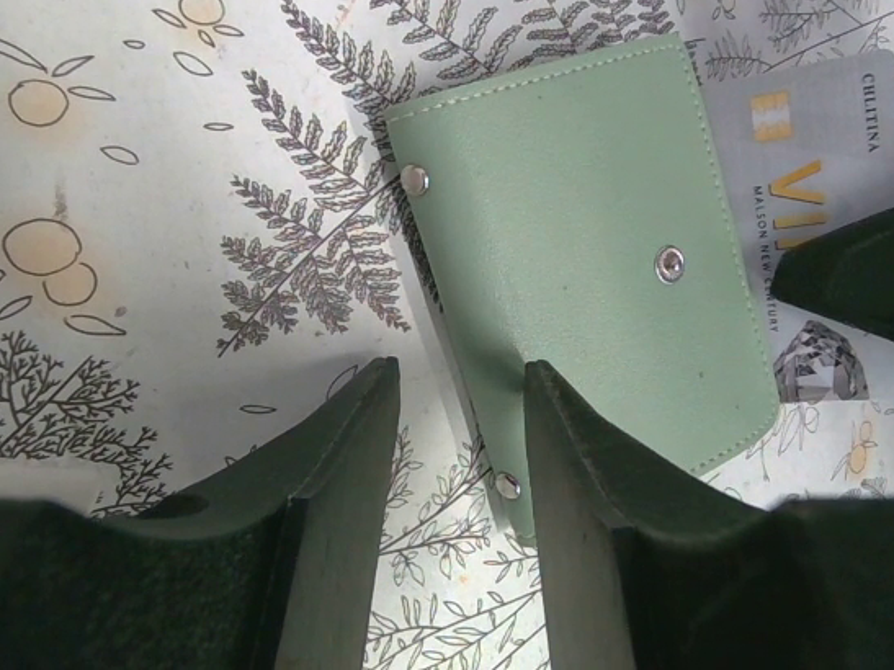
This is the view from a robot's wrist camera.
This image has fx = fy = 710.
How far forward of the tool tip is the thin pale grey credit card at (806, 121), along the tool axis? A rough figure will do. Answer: ~6 cm
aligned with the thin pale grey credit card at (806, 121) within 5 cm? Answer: No
